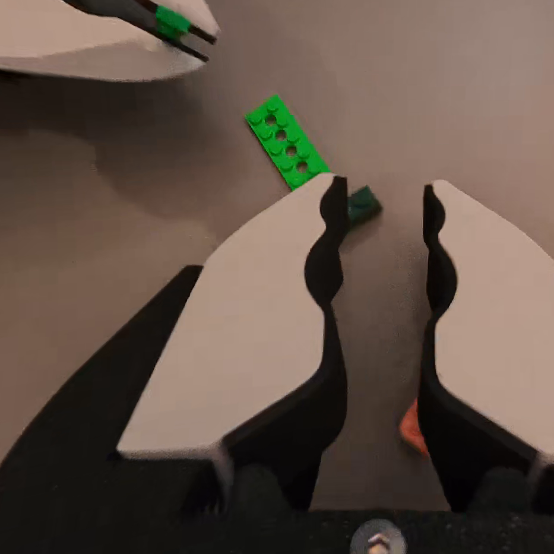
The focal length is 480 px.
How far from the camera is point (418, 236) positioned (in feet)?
0.537

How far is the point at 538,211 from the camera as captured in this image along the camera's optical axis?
0.487 feet

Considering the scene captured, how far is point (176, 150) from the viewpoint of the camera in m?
0.205

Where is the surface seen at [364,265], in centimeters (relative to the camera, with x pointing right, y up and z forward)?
(3.3, 0.5, 17.1)

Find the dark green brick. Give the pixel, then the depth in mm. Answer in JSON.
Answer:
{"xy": [363, 205], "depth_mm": 163}

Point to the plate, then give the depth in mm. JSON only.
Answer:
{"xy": [285, 143], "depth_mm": 183}

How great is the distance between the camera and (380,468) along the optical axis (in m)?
0.163

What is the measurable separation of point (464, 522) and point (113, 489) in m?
0.042

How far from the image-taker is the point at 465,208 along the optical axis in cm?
10.3

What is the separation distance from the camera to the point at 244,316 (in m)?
0.087

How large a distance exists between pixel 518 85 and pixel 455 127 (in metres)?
0.028

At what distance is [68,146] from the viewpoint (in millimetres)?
225

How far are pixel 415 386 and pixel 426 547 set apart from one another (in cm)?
11.4

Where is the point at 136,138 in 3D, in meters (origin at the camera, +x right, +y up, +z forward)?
(-0.055, 0.060, 0.212)

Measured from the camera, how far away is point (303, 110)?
0.185m
